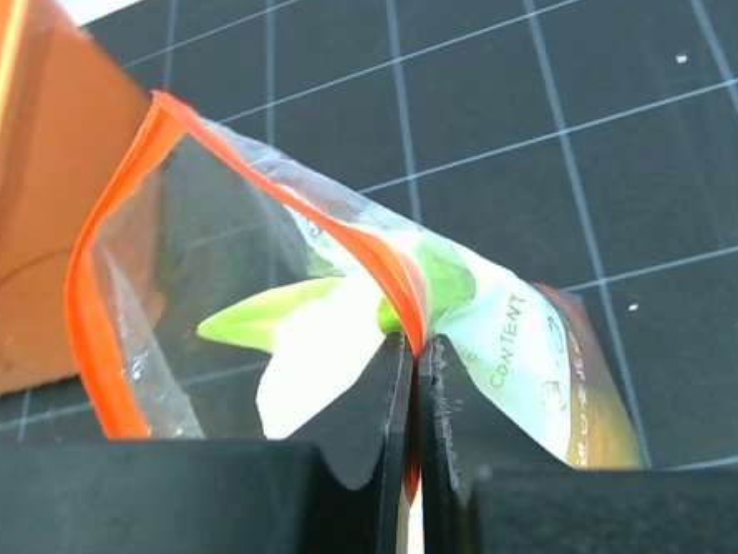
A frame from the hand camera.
Need the farther of the point at <48, 184> and the point at <136, 53> from the camera.

The point at <136, 53>

Check the photo: how much farther is the point at <405, 80> than the point at <57, 191>?

Around 0.088 m

Of the point at <80, 420> and the point at <667, 17>, which is a longer way from the camera?

The point at <80, 420>

Could you estimate how far the point at <710, 379> is from the camera?

Around 0.318 m

